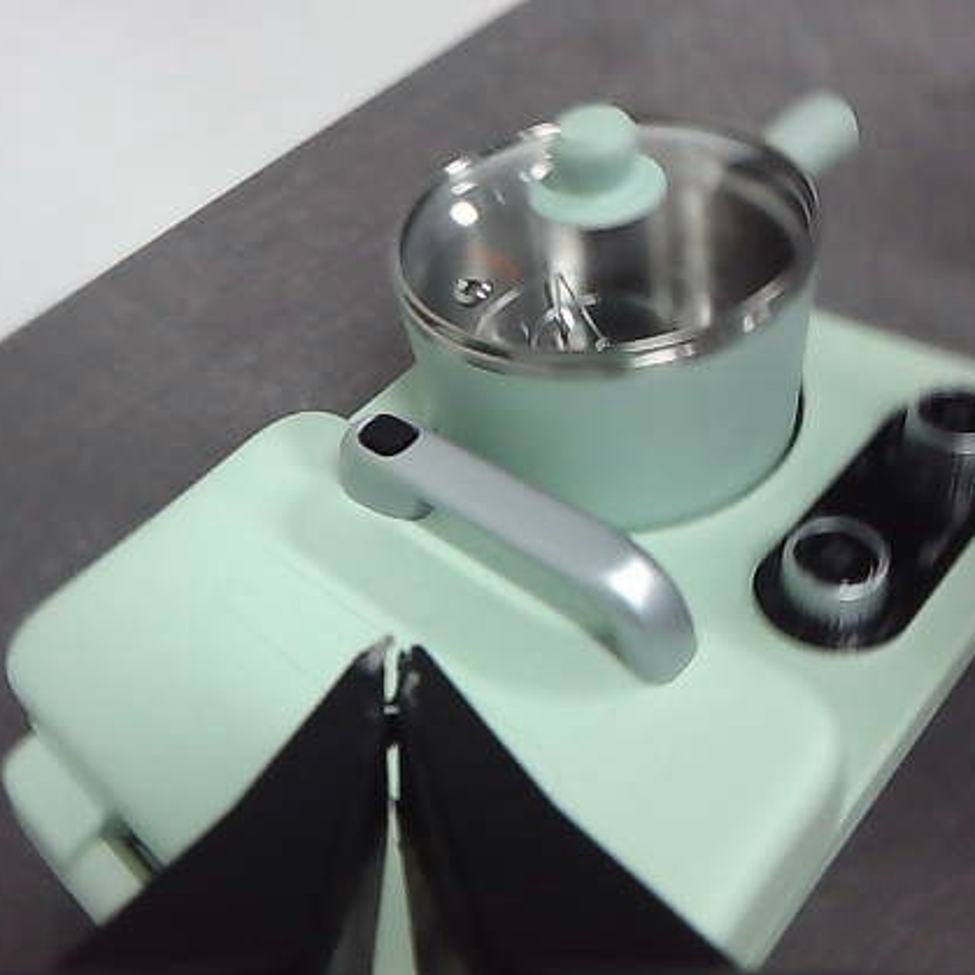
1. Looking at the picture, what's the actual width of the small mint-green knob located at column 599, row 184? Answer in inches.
roughly 1.7 in
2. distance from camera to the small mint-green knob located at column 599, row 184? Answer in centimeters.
roughly 37.4 cm
